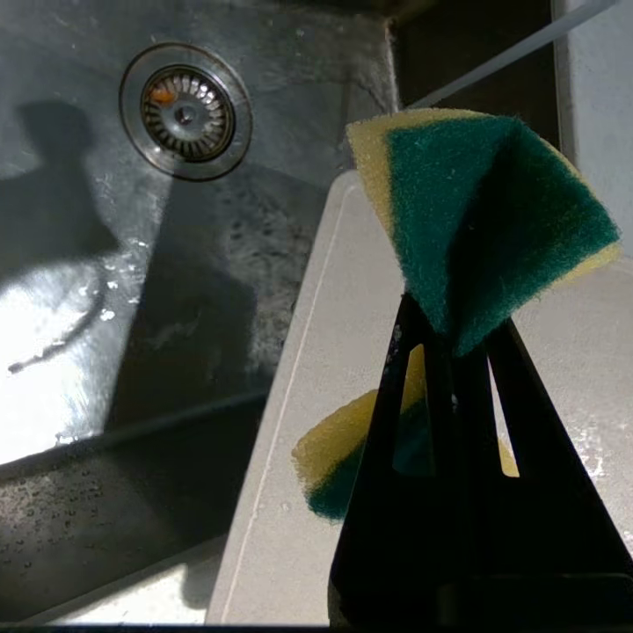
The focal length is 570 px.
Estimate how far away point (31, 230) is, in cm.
45.2
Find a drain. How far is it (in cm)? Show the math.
Pixel: (185, 104)
Edge pixels: (185, 45), (185, 178)
Span in the image = 178 − 45 = 133 px
Real span ≈ 11.9 cm
Depth = focal length × real span / span in the image = 570 × 11.9 / 133 = 51.0 cm
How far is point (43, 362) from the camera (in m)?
0.461
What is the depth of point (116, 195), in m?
0.489
